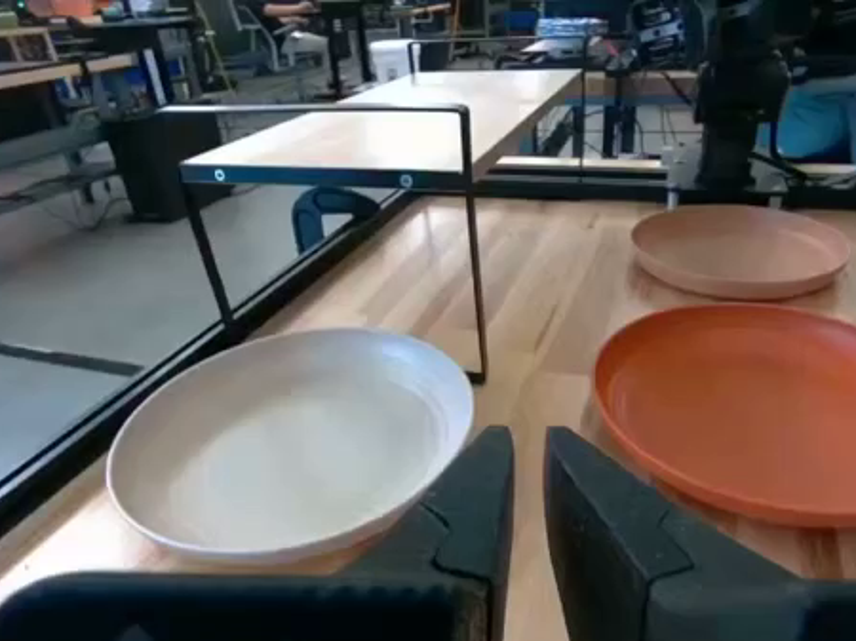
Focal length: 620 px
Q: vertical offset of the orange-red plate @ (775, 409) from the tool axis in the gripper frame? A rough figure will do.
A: Move 0.11 m down.
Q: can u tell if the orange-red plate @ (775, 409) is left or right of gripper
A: Right!
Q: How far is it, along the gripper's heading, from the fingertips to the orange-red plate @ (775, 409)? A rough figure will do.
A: The orange-red plate @ (775, 409): 0.24 m.
